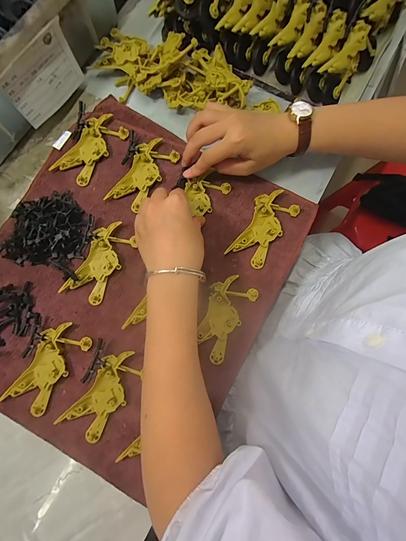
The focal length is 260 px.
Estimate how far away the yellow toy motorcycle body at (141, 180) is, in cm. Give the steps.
Edge pixels: (162, 138), (113, 199)
Real size ≈ 10.1 cm
Apparent size = sqrt((162 - 113)^2 + (199 - 138)^2) = 78 px
Distance from the camera = focal length * real size / apparent size = 260 * 10.1 / 78 = 33.7 cm
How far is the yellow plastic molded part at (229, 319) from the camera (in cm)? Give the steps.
Edge pixels: (252, 287), (211, 363)
Real size ≈ 10.1 cm
Apparent size = sqrt((252 - 211)^2 + (363 - 287)^2) = 86 px
Distance from the camera = focal length * real size / apparent size = 260 * 10.1 / 86 = 30.5 cm
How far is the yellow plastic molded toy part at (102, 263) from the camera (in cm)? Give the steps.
Edge pixels: (121, 221), (58, 292)
Real size ≈ 11.5 cm
Apparent size = sqrt((121 - 58)^2 + (292 - 221)^2) = 95 px
Distance from the camera = focal length * real size / apparent size = 260 * 11.5 / 95 = 31.5 cm
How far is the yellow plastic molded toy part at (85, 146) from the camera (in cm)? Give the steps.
Edge pixels: (110, 113), (62, 171)
Real size ≈ 10.0 cm
Apparent size = sqrt((110 - 62)^2 + (171 - 113)^2) = 75 px
Distance from the camera = focal length * real size / apparent size = 260 * 10.0 / 75 = 34.7 cm
